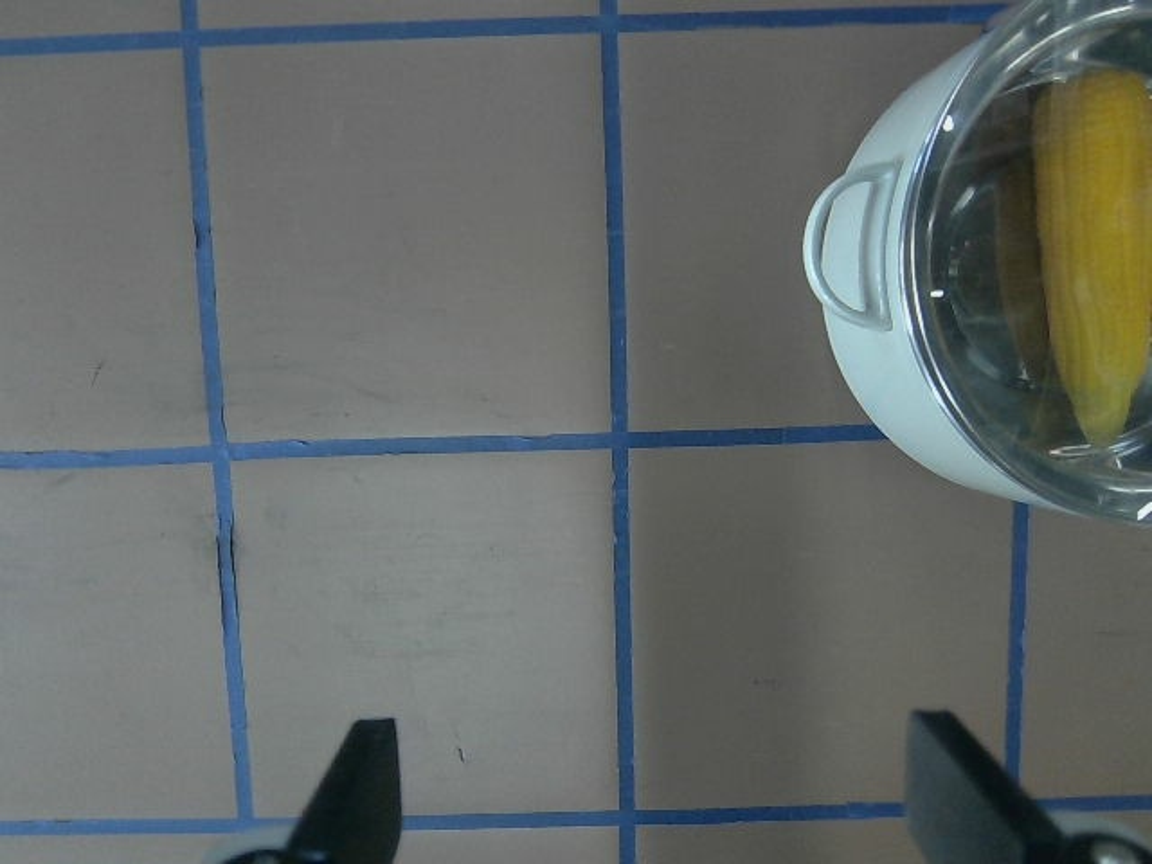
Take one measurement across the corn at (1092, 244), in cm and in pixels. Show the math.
Actual size ≈ 17.8 cm
Edges: (1092, 72), (1092, 441)
Size in the image = 441 − 72 = 369 px
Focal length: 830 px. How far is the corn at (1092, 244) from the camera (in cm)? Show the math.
Distance = focal length × actual size / size in the image = 830 × 17.8 / 369 = 40.0 cm
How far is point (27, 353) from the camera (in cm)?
49.5
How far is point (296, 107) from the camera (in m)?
0.479
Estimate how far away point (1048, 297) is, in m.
0.423
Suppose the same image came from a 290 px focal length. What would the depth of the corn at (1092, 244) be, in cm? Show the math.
Distance = focal length × actual size / size in the image = 290 × 17.8 / 369 = 14.0 cm
